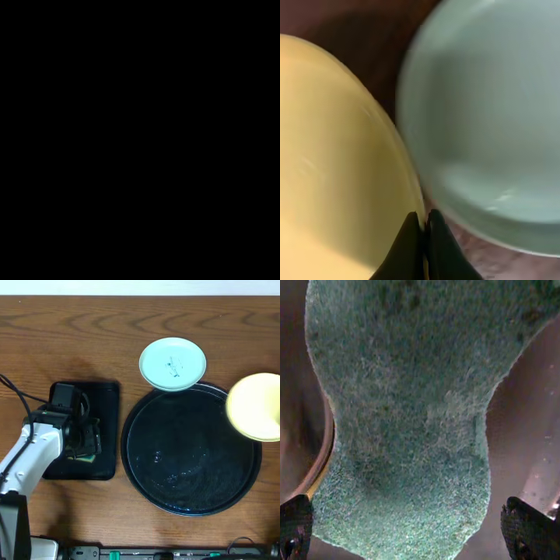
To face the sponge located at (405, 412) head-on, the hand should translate 1 millimeter to the right and 40 millimeters up.
